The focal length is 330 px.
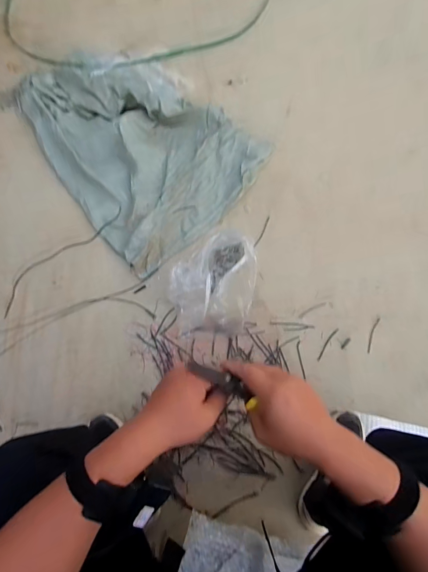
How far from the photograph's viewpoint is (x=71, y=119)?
1.131m

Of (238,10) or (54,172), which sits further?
(238,10)

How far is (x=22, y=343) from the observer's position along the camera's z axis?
869mm

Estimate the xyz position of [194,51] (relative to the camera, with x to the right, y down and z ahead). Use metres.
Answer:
(-0.078, -0.918, 1.289)

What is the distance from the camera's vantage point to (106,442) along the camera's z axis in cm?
34.7

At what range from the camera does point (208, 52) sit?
1289mm

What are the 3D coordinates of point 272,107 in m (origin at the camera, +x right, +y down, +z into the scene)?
(0.208, -0.637, 1.180)

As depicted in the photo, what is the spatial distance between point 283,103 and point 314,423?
3.813ft

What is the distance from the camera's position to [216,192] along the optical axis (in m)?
1.062

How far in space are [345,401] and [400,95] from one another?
1018mm

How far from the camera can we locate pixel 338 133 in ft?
3.788

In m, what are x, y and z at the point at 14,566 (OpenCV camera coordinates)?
(-0.177, 0.248, 0.292)

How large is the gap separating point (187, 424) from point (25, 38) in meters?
1.664

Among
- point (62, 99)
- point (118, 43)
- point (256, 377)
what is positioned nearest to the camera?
point (256, 377)

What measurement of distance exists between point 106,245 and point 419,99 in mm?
1132

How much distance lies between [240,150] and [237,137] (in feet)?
0.153

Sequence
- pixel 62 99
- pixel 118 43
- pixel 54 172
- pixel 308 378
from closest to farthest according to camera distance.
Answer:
pixel 308 378 < pixel 54 172 < pixel 62 99 < pixel 118 43

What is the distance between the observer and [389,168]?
1133 millimetres

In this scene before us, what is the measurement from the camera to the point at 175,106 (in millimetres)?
1115

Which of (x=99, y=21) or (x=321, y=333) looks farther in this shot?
(x=99, y=21)

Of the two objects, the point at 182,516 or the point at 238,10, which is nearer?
the point at 182,516

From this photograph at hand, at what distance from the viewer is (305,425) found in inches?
13.27

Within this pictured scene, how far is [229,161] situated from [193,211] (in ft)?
0.737
